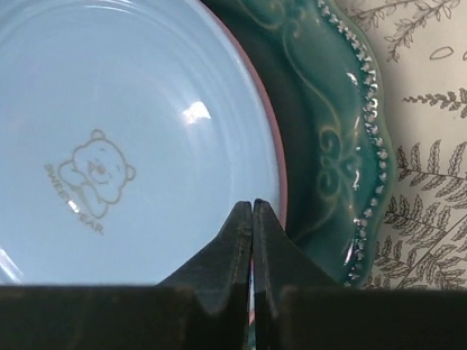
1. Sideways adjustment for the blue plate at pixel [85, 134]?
3.2 in left, more or less.
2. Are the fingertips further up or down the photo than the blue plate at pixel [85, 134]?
The fingertips are further down in the photo.
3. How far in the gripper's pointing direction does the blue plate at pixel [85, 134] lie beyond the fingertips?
2.4 in along the approach axis.
